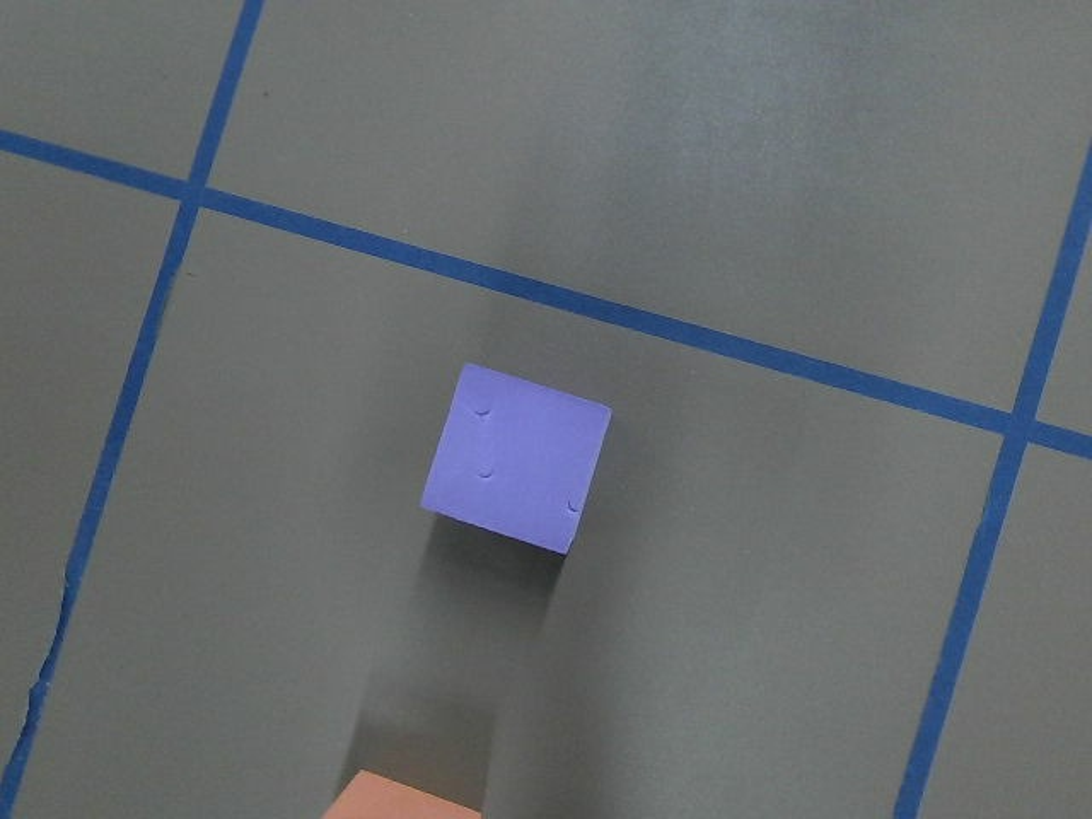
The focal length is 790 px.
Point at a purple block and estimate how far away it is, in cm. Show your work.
Pixel: (517, 453)
Edge pixels: (443, 435), (589, 481)
Apparent size = √((589 - 443)² + (481 - 435)²) = 153 px
Real size ≈ 6.1 cm
Distance = focal length · real size / apparent size = 790 · 6.1 / 153 = 31.5 cm
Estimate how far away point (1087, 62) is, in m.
0.35
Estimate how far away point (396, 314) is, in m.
0.38
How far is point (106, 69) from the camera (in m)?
0.40
